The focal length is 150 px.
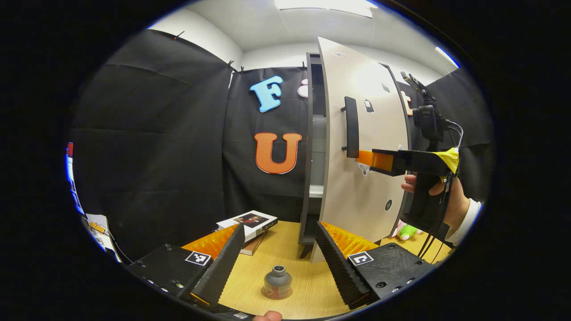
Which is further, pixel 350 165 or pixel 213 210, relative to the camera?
pixel 213 210

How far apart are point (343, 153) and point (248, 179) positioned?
75.7 cm

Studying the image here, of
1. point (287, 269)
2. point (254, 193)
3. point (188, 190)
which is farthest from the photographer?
point (254, 193)

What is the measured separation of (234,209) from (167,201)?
489mm

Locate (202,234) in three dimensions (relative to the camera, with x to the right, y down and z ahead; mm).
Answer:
(-552, 555, 725)

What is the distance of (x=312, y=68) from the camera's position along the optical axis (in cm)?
47.1

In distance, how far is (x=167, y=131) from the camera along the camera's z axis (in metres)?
0.58

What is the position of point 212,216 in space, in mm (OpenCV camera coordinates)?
(-482, 419, 806)

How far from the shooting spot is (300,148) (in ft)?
2.90

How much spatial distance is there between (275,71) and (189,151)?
0.99 meters

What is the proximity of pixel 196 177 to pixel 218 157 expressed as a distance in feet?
0.70

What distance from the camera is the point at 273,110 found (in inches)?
37.94

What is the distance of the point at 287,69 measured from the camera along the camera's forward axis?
0.98 m

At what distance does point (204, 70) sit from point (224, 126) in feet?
1.72

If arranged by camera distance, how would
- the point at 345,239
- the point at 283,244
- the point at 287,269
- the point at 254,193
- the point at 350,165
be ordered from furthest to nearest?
the point at 254,193 → the point at 283,244 → the point at 287,269 → the point at 350,165 → the point at 345,239

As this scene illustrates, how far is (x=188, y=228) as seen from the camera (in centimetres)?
66.0

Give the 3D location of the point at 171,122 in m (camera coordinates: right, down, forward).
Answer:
(-0.643, -0.252, 0.591)

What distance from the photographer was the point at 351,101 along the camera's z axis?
26.2cm

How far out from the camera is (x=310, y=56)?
1.425 feet

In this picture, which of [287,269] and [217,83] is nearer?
[287,269]

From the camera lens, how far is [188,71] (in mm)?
579

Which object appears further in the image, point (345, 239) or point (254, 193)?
point (254, 193)

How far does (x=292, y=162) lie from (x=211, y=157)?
0.52 meters
